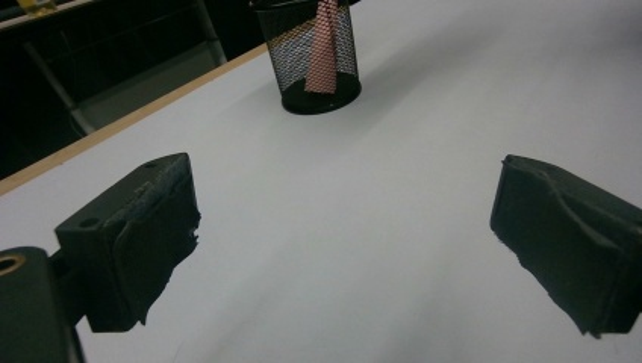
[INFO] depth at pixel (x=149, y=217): 74mm
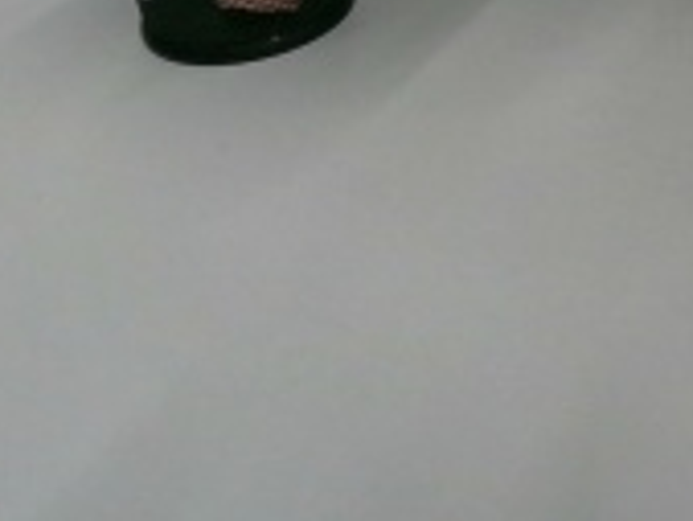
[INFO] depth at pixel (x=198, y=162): 269mm
